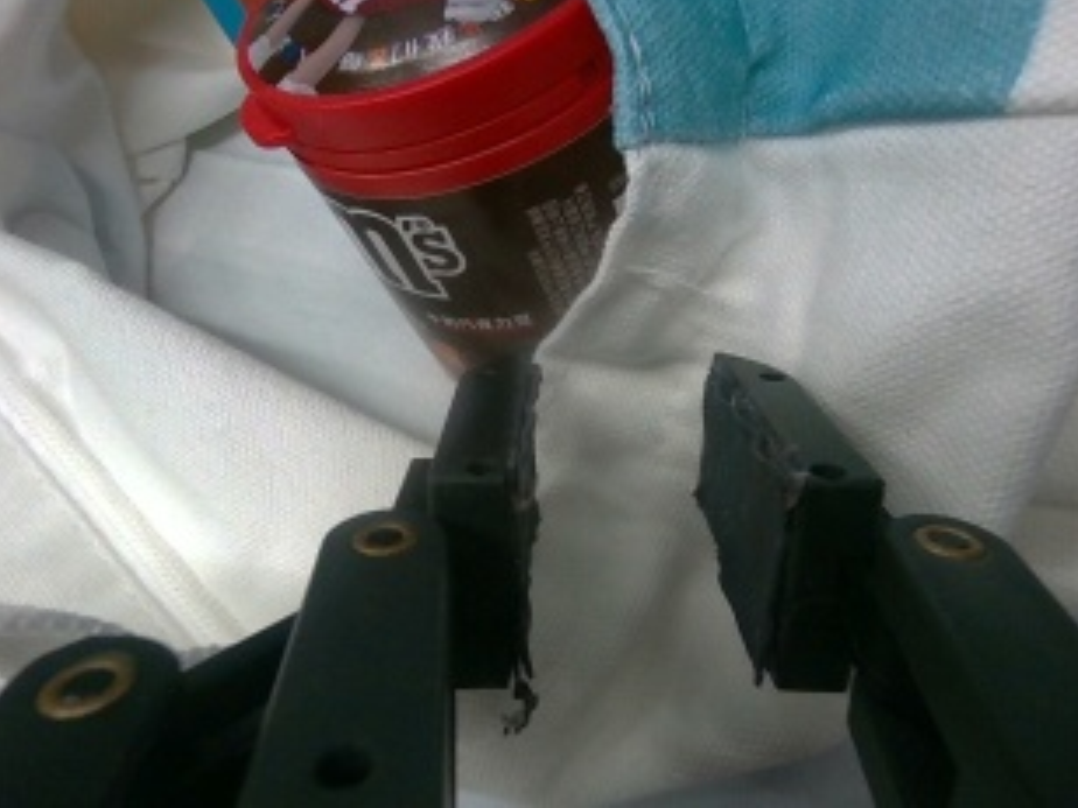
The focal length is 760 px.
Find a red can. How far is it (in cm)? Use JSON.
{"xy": [428, 71], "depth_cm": 9.1}
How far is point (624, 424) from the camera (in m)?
0.110
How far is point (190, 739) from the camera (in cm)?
6.1
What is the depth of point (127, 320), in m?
0.136
